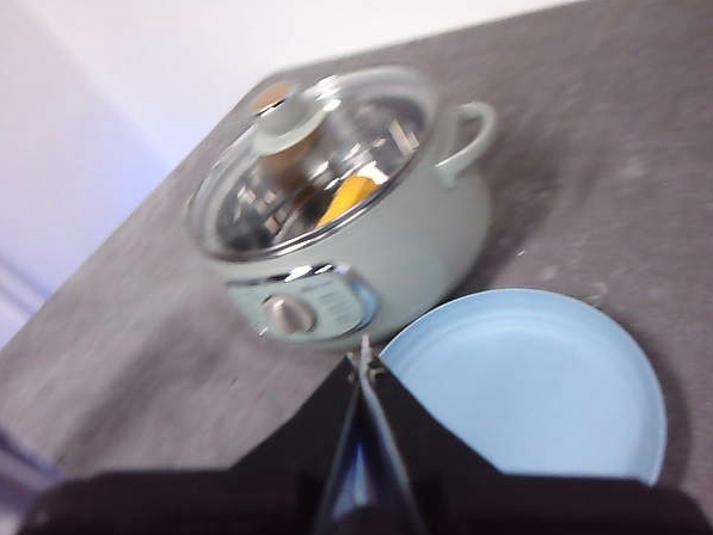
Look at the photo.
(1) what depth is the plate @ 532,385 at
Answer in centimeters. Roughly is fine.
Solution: roughly 37 centimeters
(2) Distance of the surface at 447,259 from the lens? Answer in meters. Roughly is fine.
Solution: roughly 0.41 meters
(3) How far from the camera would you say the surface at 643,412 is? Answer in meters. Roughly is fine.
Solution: roughly 0.32 meters
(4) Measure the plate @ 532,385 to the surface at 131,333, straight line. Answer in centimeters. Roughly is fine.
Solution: roughly 49 centimeters
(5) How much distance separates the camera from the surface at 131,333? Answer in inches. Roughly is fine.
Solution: roughly 26 inches
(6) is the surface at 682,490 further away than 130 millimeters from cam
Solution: yes
